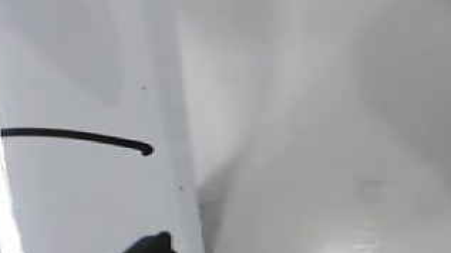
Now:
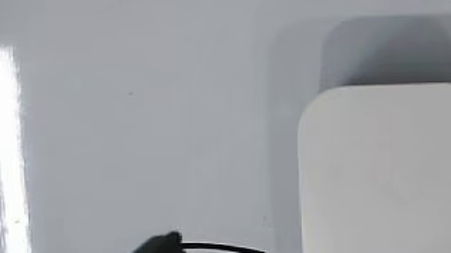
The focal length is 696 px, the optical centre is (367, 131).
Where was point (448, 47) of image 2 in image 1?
out of view
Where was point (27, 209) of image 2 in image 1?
out of view
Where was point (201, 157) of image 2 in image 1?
out of view
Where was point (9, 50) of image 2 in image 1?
out of view
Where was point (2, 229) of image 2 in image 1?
out of view
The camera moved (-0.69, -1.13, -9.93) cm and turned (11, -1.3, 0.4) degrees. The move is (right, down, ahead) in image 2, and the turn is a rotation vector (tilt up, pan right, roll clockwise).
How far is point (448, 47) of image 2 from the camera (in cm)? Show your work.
In image 1: out of view, so can't triangulate
Depth ~ 22.7 cm
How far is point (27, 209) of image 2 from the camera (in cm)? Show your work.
In image 1: out of view, so can't triangulate
Depth ~ 25.4 cm
